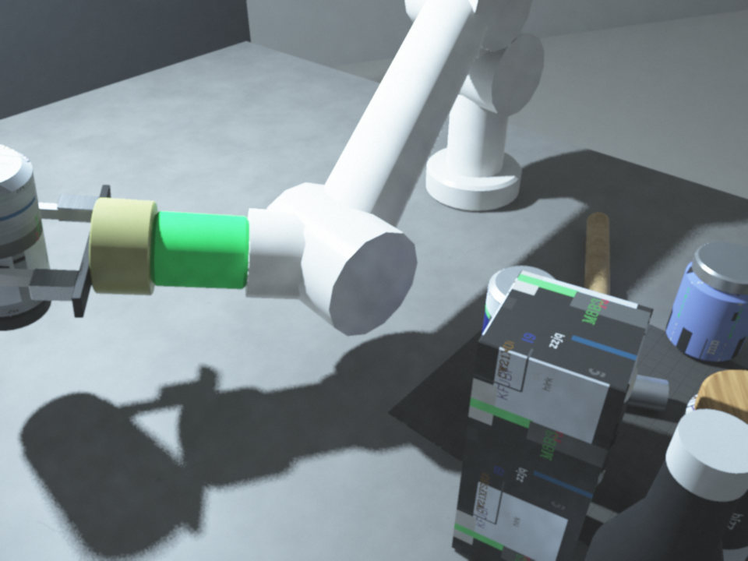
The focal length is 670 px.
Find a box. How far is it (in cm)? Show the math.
Pixel: (543, 418)
Opposite edges: (469, 404), (608, 447)
Size in the image = √((608 − 469)² + (447 − 404)²) = 145 px
Actual size ≈ 7.5 cm
Distance from the camera = focal length × actual size / size in the image = 670 × 7.5 / 145 = 34.7 cm
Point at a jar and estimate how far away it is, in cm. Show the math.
Pixel: (712, 304)
Opposite edges: (706, 244), (706, 360)
Size in the image = 360 − 244 = 116 px
Actual size ≈ 10.4 cm
Distance from the camera = focal length × actual size / size in the image = 670 × 10.4 / 116 = 60.1 cm
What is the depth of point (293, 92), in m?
1.122
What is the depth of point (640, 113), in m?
2.685
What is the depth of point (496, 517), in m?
0.418
